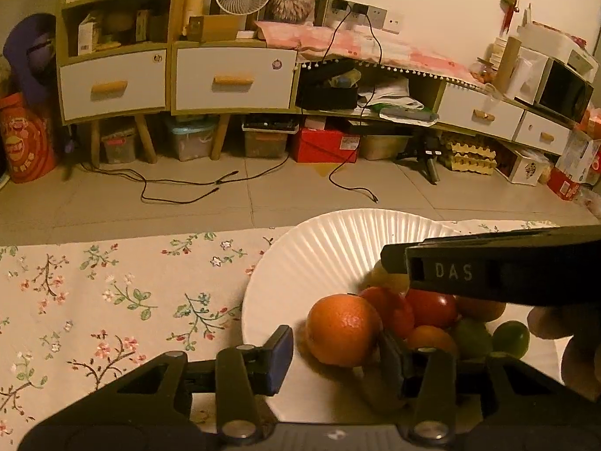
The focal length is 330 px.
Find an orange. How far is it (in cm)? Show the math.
Position in the image: (342, 330)
Edges: (337, 366), (348, 294)
Apparent size = √((348 - 337)² + (366 - 294)²) = 73 px
True size ≈ 3.7 cm
Distance from the camera = focal length · true size / apparent size = 330 · 3.7 / 73 = 16.7 cm
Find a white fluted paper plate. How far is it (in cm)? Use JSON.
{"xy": [311, 249], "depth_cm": 22.2}
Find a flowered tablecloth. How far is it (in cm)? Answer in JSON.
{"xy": [105, 292], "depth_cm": 19.1}
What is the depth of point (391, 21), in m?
1.038
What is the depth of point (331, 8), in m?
0.938
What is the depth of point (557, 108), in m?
1.168
